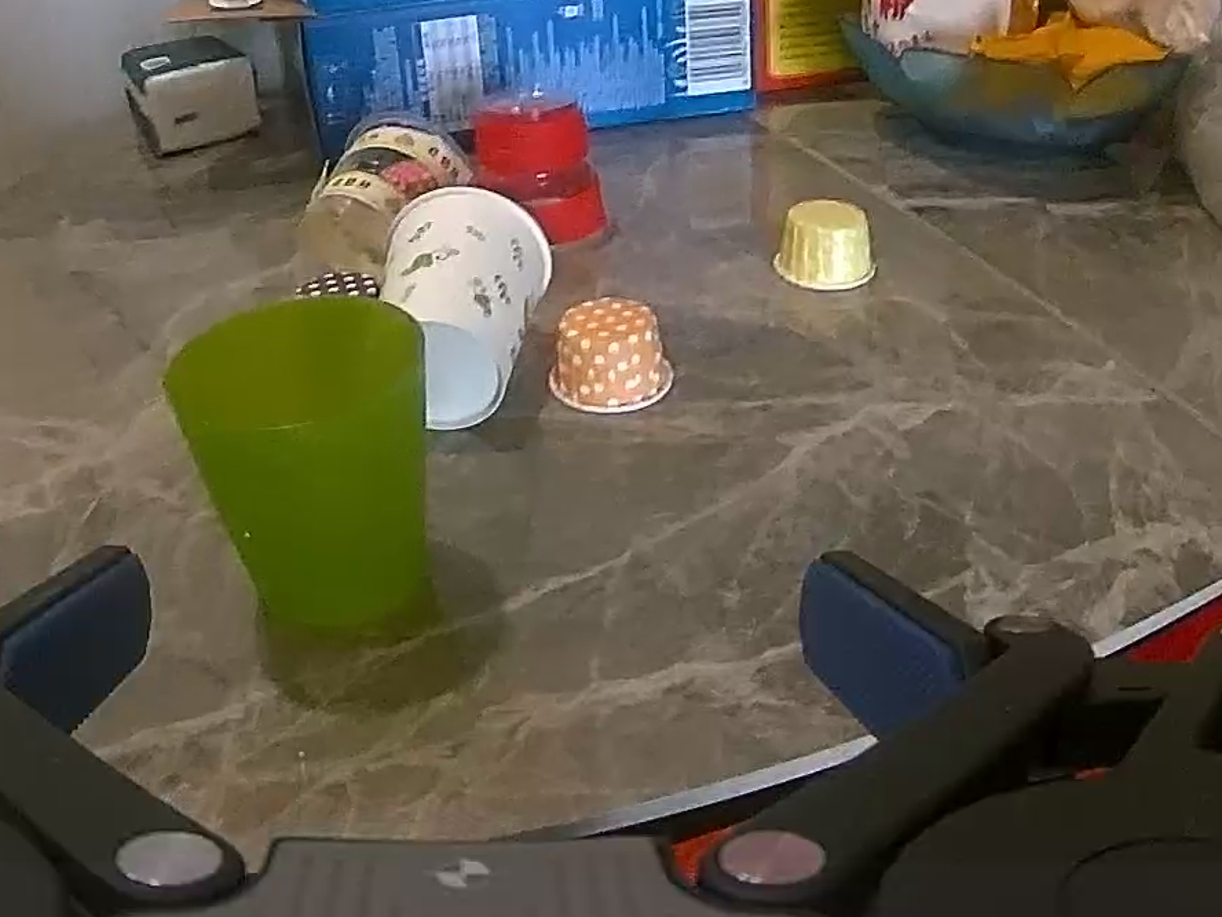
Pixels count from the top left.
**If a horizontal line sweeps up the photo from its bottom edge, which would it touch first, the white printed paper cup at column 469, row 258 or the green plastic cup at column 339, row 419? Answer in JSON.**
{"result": "the green plastic cup"}

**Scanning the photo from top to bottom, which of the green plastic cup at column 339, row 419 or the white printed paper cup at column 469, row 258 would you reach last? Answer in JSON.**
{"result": "the green plastic cup"}

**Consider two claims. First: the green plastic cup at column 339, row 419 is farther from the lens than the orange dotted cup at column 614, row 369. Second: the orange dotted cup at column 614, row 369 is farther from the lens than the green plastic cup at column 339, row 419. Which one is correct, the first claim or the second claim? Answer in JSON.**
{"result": "the second claim"}

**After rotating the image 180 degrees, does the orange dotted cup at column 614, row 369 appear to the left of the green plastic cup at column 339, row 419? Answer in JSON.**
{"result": "yes"}

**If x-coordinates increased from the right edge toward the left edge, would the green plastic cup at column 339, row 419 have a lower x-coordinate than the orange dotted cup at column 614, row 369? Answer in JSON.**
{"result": "no"}

